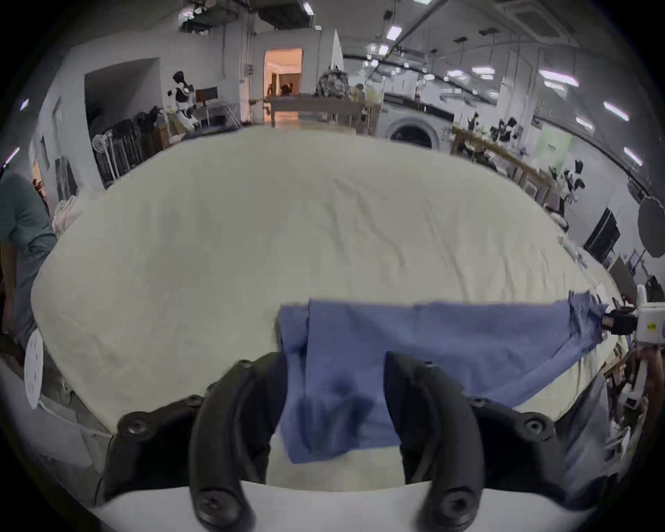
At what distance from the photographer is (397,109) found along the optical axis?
1076 mm

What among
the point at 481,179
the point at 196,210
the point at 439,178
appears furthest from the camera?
the point at 481,179

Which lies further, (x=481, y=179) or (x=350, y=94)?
(x=350, y=94)

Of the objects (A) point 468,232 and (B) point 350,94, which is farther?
(B) point 350,94

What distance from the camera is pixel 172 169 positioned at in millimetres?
397

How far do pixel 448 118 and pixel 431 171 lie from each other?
1104 mm

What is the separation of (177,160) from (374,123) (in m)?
1.349

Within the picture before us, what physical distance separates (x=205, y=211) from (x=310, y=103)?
56.55 inches

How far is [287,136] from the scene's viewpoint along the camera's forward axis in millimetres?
666

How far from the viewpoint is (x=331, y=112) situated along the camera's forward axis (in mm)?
1252

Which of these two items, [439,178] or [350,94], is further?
[350,94]

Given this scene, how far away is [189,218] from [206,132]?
732 millimetres

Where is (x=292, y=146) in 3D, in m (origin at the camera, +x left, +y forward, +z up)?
(0.129, 0.550, 0.386)

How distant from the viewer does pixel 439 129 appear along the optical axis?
44.41 inches

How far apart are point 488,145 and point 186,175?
6.598 feet

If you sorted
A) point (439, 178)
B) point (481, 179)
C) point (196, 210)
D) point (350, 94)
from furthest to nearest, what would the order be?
point (350, 94) → point (481, 179) → point (439, 178) → point (196, 210)

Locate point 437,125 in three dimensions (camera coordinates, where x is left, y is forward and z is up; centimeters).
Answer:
(-79.0, 110.5, 107.0)

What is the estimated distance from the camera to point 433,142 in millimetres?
1224

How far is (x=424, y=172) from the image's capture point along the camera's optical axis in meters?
0.531

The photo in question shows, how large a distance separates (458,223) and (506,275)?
0.143 m

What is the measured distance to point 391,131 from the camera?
3.998 ft

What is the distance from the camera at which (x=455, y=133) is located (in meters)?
1.164

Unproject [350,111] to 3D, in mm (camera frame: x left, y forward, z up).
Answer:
(-140, 1231, 1215)
